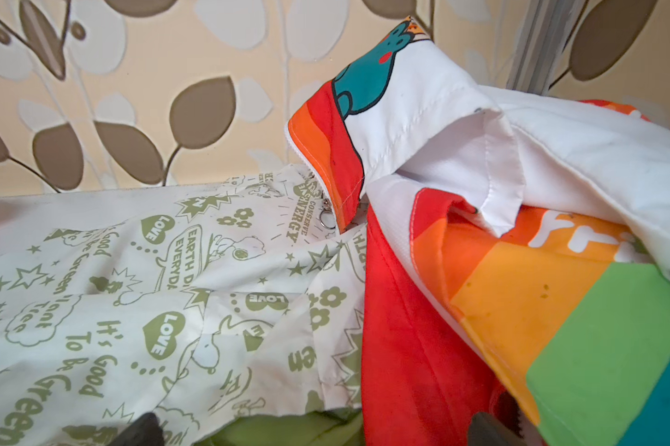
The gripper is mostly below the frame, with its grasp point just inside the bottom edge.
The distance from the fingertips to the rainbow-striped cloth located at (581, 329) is 101 millimetres.
